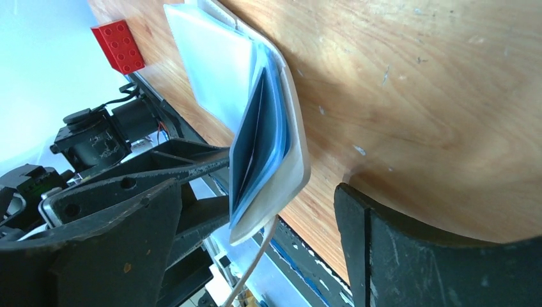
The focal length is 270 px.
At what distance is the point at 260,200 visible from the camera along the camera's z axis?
15.0cm

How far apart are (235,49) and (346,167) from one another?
0.09 m

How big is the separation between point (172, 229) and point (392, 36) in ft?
0.41

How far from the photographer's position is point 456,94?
0.08 metres

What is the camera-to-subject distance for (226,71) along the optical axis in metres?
0.18

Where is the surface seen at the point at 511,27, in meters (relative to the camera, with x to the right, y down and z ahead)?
(0.058, -0.029, 0.064)

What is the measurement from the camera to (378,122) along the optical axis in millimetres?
110

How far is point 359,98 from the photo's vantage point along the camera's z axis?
0.368 feet

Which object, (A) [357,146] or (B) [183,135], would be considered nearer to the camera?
(A) [357,146]

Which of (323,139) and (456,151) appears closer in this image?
(456,151)

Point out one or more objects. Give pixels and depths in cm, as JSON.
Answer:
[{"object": "red brick", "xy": [118, 46], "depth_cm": 36.1}]

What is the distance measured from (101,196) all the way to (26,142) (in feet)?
2.17

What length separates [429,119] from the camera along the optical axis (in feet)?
0.30

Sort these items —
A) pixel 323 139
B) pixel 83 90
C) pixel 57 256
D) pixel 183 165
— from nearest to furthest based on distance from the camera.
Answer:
pixel 57 256
pixel 323 139
pixel 183 165
pixel 83 90

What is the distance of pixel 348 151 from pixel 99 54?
0.70m

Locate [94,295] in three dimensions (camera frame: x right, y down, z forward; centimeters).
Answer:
(-4.7, 3.9, 7.4)

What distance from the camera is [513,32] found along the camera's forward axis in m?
0.07

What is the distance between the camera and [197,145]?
21.7 centimetres
